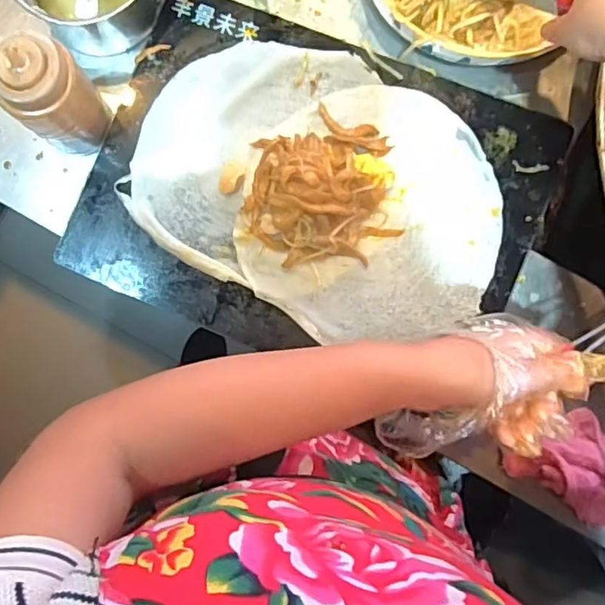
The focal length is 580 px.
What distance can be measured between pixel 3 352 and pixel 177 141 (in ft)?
3.410

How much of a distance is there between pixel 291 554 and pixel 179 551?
0.048 metres

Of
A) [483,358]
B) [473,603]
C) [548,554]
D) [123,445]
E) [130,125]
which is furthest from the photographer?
[548,554]

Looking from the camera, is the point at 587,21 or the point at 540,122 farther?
the point at 540,122

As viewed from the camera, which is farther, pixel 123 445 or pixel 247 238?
pixel 247 238

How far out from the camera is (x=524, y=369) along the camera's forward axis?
0.410 metres

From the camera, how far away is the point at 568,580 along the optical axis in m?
1.029

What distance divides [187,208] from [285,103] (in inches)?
5.31

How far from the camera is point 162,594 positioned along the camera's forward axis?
0.237 meters

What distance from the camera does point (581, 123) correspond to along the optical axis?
56.7cm

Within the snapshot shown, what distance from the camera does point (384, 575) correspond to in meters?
0.268

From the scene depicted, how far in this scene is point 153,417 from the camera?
0.364 m

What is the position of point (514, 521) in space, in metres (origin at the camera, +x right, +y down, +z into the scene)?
(0.336, 0.351, 1.067)

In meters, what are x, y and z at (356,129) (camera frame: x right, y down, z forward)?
(0.047, -0.160, 0.525)

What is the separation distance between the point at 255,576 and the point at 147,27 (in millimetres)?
489

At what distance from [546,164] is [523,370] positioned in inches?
9.01

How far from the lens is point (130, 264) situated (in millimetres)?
525

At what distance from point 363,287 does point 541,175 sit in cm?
18.7

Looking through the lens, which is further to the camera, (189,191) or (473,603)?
(189,191)

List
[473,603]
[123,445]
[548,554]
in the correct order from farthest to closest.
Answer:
[548,554] → [123,445] → [473,603]

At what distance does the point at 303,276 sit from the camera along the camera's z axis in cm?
53.0

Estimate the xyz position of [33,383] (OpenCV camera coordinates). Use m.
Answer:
(-0.659, 0.195, 1.351)

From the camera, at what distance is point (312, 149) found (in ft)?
1.628
